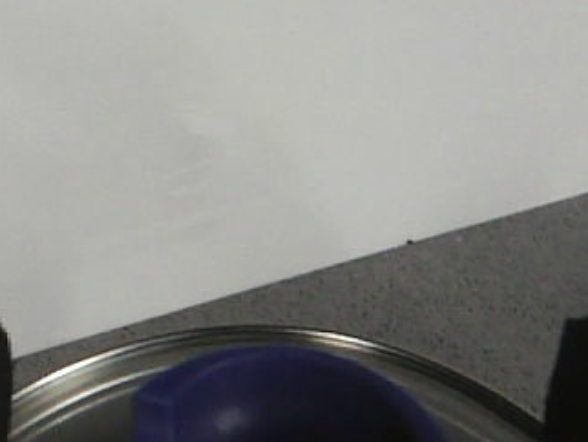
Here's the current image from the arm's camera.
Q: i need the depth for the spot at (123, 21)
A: around 366 millimetres
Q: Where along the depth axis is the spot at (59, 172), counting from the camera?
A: around 387 millimetres
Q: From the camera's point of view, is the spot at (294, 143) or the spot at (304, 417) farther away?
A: the spot at (294, 143)
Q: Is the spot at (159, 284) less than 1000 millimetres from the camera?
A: yes
